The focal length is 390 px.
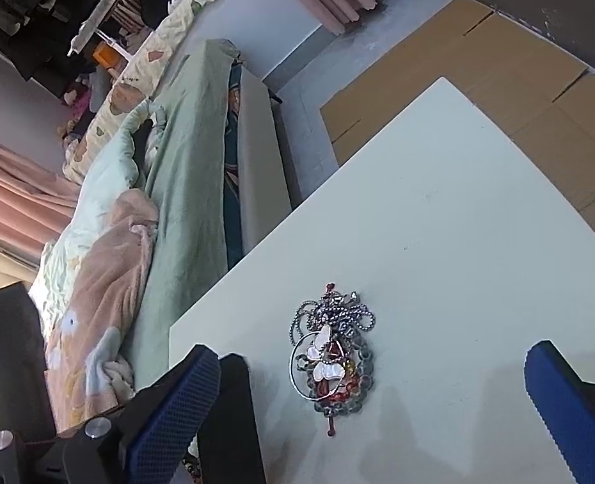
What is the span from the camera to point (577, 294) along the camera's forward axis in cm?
16.2

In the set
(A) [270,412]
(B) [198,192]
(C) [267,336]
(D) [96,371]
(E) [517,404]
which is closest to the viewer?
(E) [517,404]

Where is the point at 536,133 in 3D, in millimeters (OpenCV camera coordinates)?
(498, -233, 699)

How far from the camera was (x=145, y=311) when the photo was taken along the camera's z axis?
2.055ft

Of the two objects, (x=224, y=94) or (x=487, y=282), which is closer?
(x=487, y=282)

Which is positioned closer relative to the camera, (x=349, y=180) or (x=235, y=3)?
(x=349, y=180)

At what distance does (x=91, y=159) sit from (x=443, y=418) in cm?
220.4

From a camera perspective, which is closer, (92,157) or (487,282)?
(487,282)

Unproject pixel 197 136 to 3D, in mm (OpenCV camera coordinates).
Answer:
(-256, -258, 935)

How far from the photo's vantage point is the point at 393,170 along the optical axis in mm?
313

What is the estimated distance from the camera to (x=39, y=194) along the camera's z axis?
1.88 m

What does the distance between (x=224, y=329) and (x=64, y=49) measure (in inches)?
92.81

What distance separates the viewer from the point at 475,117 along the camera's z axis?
0.26 m

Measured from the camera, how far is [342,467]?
23.2 centimetres

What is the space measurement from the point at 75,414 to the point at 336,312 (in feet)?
1.59

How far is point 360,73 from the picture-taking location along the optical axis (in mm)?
1351

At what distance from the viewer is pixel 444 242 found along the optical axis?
246mm

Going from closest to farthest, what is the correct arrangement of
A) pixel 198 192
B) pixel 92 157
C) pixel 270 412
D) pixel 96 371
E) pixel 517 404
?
pixel 517 404, pixel 270 412, pixel 96 371, pixel 198 192, pixel 92 157

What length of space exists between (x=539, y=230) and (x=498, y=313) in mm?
54

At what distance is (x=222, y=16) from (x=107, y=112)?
75.6 cm

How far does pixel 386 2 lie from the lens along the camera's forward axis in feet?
4.87

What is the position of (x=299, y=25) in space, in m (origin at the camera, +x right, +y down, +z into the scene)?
(-0.025, -0.986, 1.613)

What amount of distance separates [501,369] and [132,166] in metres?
0.98
